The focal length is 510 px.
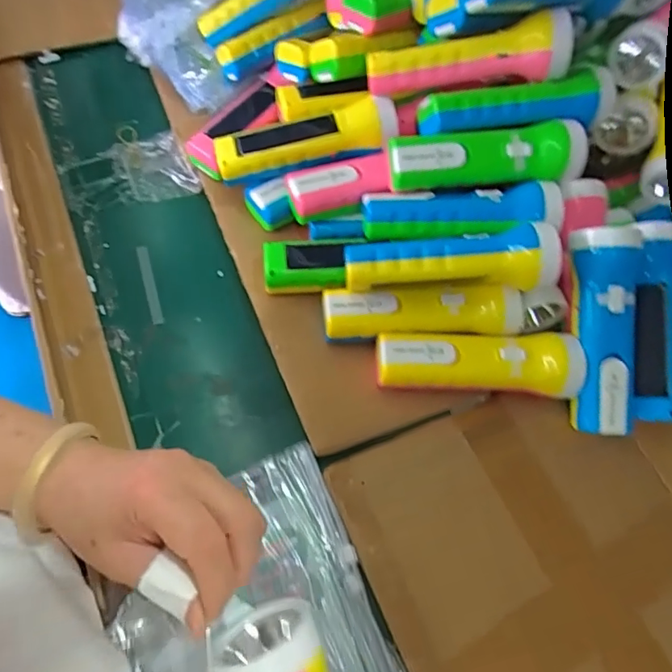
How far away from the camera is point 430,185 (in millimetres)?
430

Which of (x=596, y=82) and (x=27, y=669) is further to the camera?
(x=596, y=82)

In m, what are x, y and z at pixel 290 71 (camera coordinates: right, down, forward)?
(-0.044, -0.253, 0.490)

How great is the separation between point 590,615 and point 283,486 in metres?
0.233

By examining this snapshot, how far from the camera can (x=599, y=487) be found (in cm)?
40.7

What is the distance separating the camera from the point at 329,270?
0.431 metres

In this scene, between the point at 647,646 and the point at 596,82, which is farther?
the point at 596,82

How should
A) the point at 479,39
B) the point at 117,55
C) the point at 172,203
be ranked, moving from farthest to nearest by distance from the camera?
the point at 117,55, the point at 172,203, the point at 479,39

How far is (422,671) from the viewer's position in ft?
1.085

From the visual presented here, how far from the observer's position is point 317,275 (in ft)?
1.413

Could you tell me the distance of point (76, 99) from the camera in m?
0.628

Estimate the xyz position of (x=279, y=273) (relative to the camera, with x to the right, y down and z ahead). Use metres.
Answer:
(-0.047, -0.052, 0.426)

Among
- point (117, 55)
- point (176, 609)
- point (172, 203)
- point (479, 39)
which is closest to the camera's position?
point (176, 609)

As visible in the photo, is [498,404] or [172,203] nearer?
[498,404]

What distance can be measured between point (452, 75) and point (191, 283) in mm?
286

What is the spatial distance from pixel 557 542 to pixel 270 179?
37.9 cm

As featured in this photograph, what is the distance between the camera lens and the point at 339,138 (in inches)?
17.52

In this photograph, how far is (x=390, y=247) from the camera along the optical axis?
389mm

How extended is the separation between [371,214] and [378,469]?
8.05 inches

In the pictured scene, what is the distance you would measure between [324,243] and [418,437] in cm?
18.0

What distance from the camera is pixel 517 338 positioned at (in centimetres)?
42.4

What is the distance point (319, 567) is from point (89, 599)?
14.4cm

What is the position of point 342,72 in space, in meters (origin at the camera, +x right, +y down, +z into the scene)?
(0.005, -0.228, 0.444)
